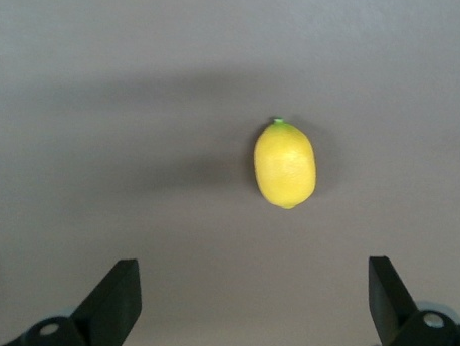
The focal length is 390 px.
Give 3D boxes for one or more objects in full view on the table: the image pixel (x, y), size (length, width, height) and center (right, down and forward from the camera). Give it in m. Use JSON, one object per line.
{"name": "yellow lemon", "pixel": [285, 170], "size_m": [0.085, 0.059, 0.048], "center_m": [0.056, -0.012, 0.399]}

